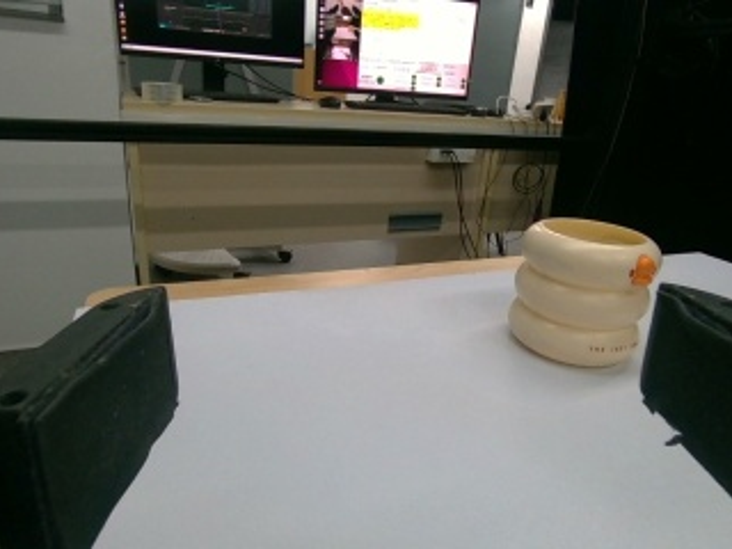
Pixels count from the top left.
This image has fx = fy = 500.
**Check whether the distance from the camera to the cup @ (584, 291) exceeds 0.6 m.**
nope

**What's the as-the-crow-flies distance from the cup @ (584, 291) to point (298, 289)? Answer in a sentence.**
Taking depth into account, the cup @ (584, 291) and point (298, 289) are 0.293 m apart.

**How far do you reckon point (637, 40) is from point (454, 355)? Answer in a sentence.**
Taking depth into account, point (637, 40) and point (454, 355) are 1.391 m apart.

